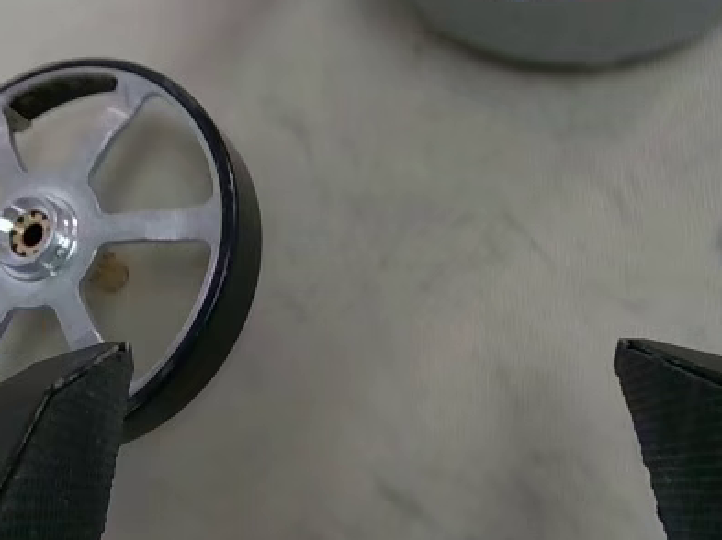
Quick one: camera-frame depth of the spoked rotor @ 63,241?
14.9 centimetres from the camera.
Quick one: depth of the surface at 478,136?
16.2 centimetres from the camera.
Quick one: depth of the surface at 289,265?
16.6 centimetres from the camera.
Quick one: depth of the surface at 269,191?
17.2 centimetres from the camera.
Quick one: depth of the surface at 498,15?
14.7 centimetres from the camera.
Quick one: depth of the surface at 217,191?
14.7 centimetres from the camera.
